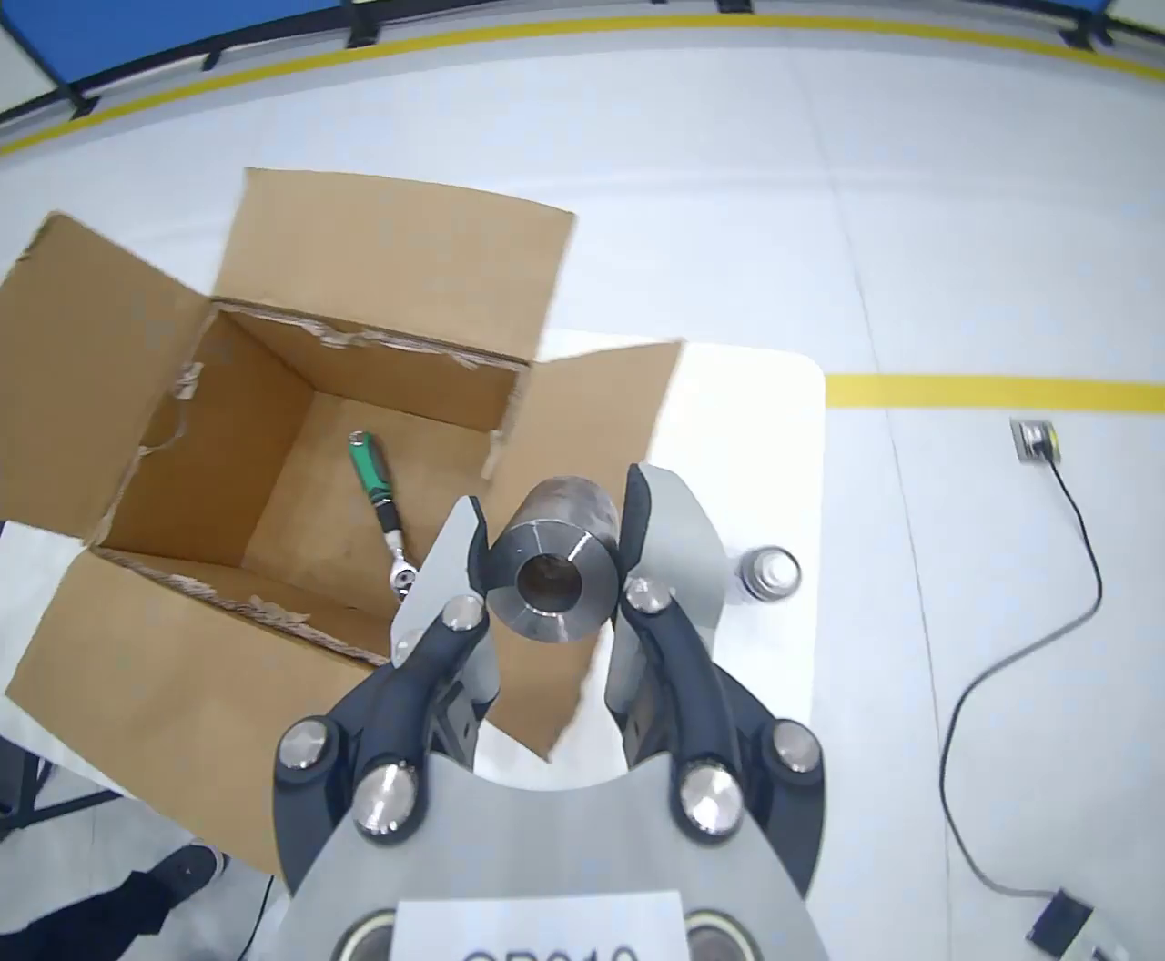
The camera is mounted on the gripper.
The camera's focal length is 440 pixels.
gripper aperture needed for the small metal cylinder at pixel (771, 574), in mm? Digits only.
45
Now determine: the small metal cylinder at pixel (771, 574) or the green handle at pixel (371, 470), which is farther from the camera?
green handle
